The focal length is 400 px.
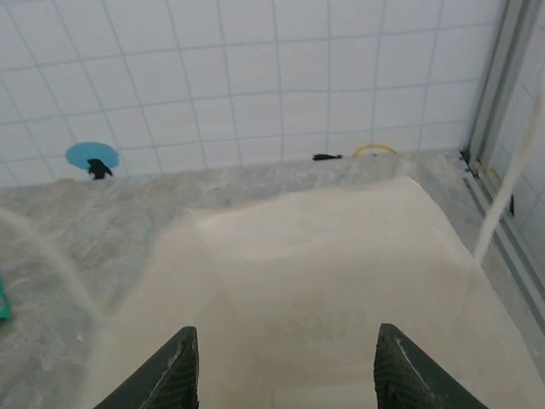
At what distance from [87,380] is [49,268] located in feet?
0.617

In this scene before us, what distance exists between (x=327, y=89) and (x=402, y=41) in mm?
122

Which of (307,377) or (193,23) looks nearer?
(307,377)

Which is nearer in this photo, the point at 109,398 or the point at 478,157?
the point at 109,398

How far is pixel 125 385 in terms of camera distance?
66 millimetres

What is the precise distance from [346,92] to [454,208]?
228 mm

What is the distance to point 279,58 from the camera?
0.558 meters

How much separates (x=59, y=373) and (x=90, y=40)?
1.378 feet

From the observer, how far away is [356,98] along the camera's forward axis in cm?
60.1

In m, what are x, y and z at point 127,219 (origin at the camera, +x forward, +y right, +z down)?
(0.594, -0.215, 0.023)

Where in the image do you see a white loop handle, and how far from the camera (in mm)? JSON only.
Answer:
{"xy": [521, 174], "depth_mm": 548}

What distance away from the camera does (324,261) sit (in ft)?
0.782

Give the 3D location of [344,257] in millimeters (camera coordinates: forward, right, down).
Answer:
(235, 42, 31)

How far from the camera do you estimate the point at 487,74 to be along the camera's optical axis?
56.1 centimetres

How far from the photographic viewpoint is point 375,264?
239 mm

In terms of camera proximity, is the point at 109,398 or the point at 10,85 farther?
the point at 10,85

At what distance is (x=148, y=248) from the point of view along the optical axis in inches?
21.59

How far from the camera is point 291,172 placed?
24.91 inches
